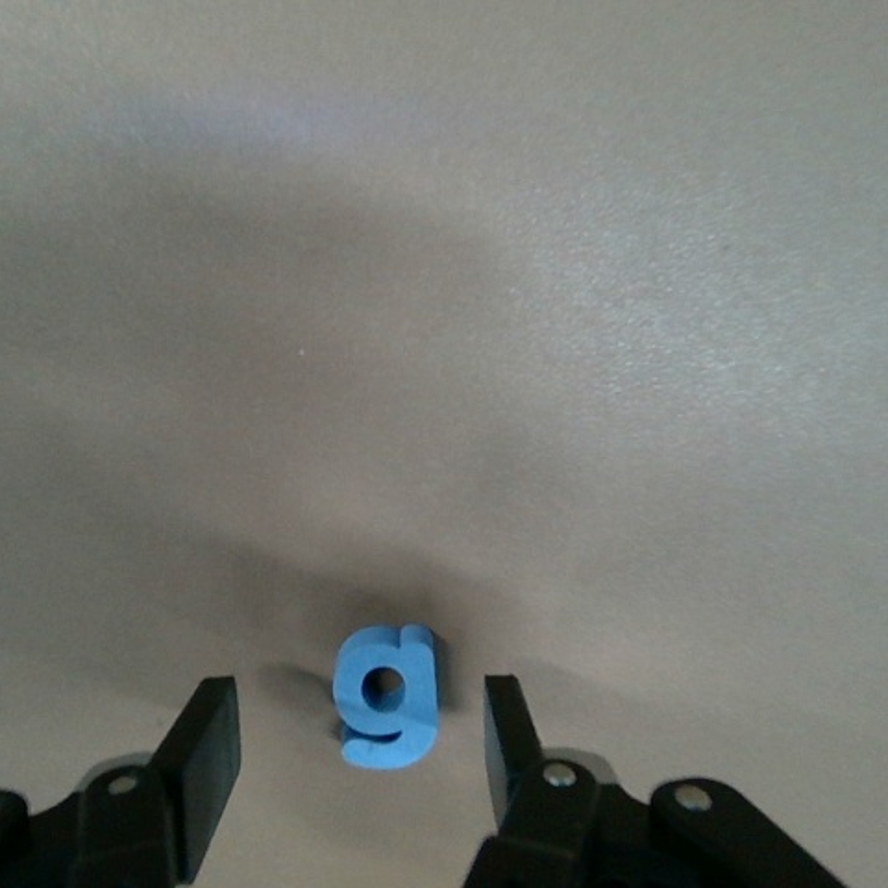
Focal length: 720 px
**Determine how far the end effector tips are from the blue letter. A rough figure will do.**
about 0.01 m

